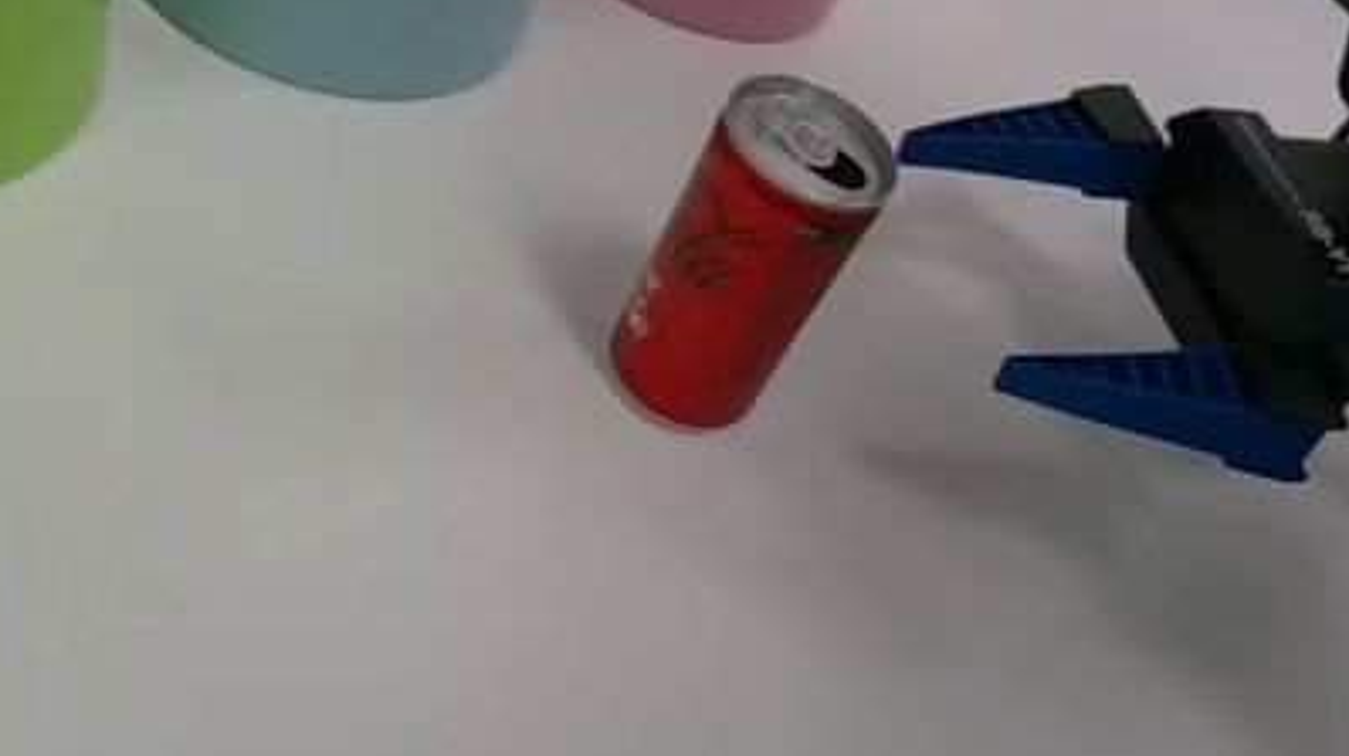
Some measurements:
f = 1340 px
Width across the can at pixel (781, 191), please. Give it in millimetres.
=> About 48 mm, judging by the image.
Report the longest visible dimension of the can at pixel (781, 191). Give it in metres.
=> I'd put the can at pixel (781, 191) at 0.109 m.
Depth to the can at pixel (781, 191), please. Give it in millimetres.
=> Approximately 352 mm.
